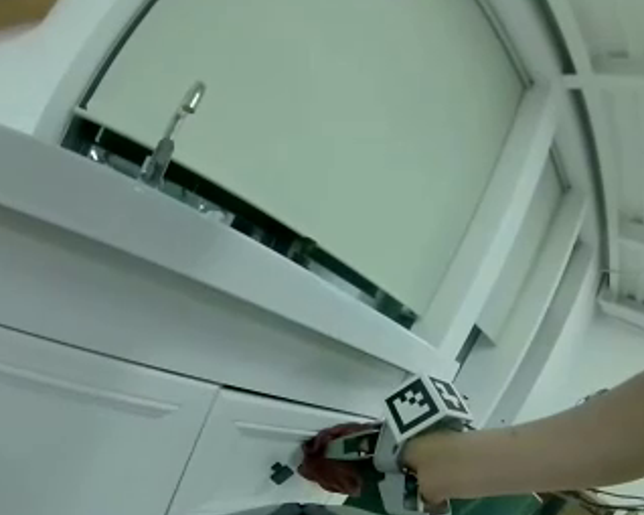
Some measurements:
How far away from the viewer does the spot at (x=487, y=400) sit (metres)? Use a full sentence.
The distance between the lens and the spot at (x=487, y=400) is 1.93 metres.
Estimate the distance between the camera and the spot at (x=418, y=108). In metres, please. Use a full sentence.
The camera's distance to the spot at (x=418, y=108) comes out to 1.25 metres.
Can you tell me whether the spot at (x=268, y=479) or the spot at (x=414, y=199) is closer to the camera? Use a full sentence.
Of the spot at (x=268, y=479) and the spot at (x=414, y=199), the one in front from the camera's view is the spot at (x=268, y=479).
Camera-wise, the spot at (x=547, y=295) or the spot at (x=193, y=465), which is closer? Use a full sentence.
Between the spot at (x=547, y=295) and the spot at (x=193, y=465), the lens is nearest to the spot at (x=193, y=465).
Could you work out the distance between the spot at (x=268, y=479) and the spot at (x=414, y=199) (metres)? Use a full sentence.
Between the spot at (x=268, y=479) and the spot at (x=414, y=199), the distance is 1.20 metres.
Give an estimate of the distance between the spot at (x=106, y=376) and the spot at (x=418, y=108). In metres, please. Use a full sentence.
The Euclidean distance from the spot at (x=106, y=376) to the spot at (x=418, y=108) measures 1.37 metres.
